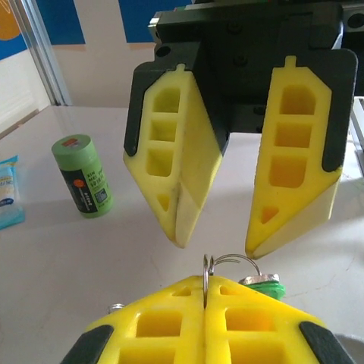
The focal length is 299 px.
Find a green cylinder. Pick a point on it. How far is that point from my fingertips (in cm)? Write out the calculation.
Where the fingertips would meet: pixel (206, 292), depth ≈ 9.4 cm
Green cylinder: pixel (83, 177), depth ≈ 37.5 cm
Forward = object depth - fingertip depth = 37.5 - 9.4 = 28.1 cm
Right of the fingertips ≈ -15.0 cm
Down from the fingertips ≈ -4.1 cm
Distance = √(forward² + right² + down²) = √(28.1² + (-15.0)² + (-4.1)²) = 32.1 cm
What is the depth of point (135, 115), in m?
0.114
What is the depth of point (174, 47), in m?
0.120
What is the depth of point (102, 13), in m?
0.679
